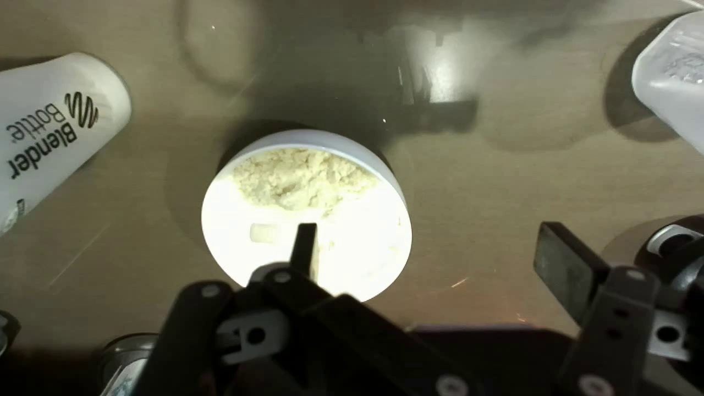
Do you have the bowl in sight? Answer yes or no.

yes

